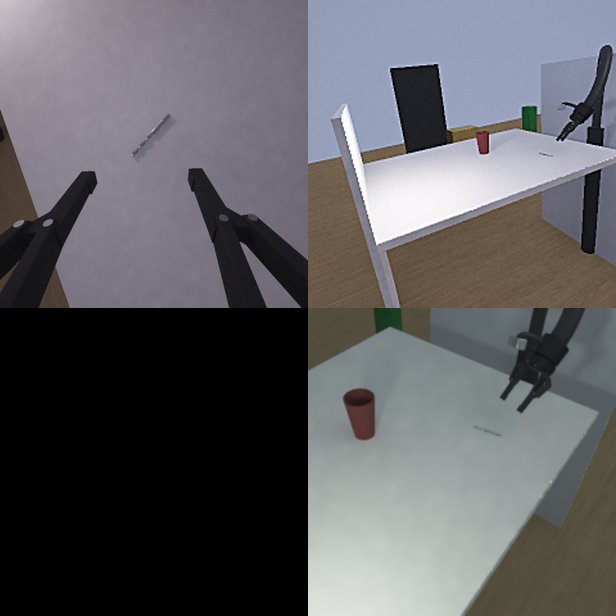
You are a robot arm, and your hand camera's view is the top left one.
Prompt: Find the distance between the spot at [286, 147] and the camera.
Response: ~16.5 centimetres.

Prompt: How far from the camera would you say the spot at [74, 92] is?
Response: ~27.1 centimetres.

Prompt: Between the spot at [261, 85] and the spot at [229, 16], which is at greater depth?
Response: The spot at [229, 16].

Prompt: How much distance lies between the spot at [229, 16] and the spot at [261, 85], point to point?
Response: ~11.7 centimetres.

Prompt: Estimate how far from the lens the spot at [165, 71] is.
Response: ~22.9 centimetres.

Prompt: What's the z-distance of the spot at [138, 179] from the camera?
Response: ~20.2 centimetres.

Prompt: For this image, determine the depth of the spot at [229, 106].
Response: ~19.1 centimetres.

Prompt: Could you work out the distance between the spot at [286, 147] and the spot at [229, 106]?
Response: ~7.3 centimetres.

